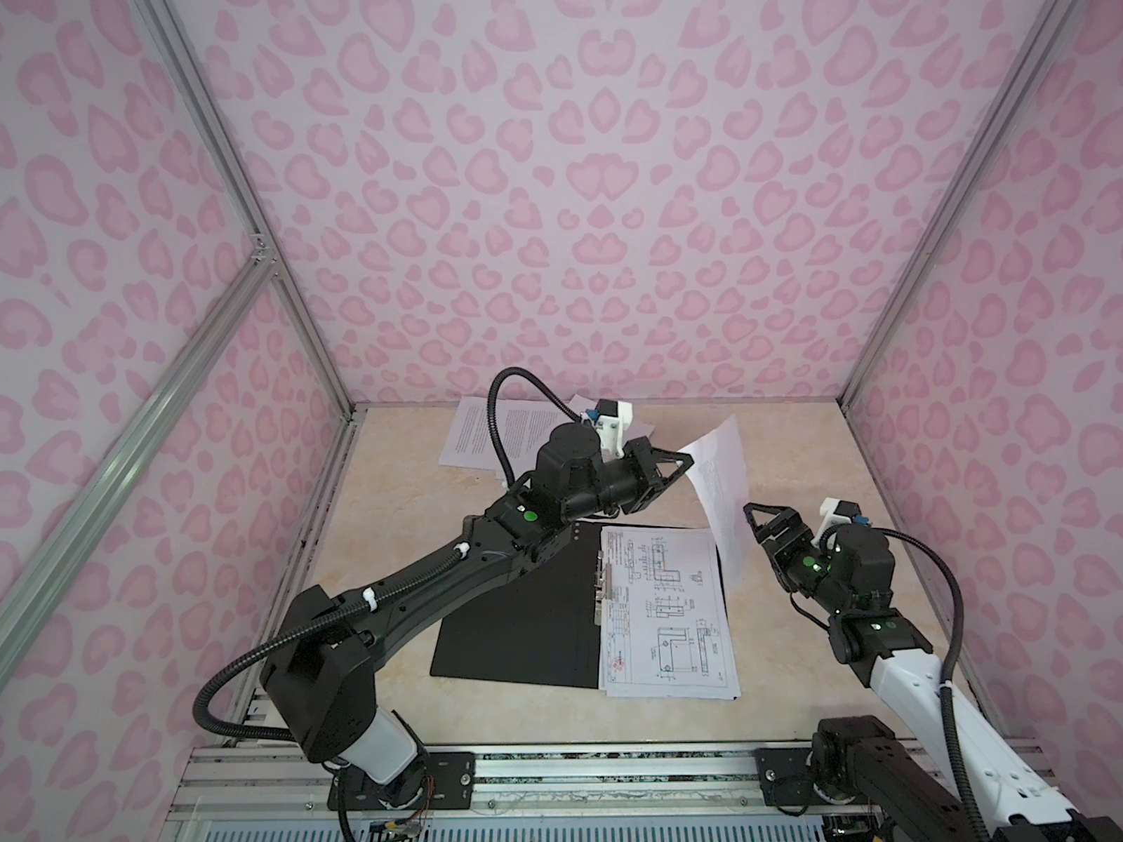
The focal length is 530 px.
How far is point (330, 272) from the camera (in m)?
1.012
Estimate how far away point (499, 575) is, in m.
0.549
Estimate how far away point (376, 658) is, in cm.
44.8
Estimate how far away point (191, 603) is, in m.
0.797
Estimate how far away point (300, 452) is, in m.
1.100
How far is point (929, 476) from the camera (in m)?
1.005
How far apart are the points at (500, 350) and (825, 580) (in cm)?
78.1
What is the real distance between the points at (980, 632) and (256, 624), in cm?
125.9
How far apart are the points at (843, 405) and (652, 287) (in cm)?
56.9
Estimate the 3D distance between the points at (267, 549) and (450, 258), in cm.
64.8
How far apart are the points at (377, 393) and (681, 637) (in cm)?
86.9
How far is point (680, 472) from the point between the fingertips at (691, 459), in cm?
3.5
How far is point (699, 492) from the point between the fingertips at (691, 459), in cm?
4.6
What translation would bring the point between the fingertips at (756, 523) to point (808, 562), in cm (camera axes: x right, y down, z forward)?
2.9, 3.5, -11.9
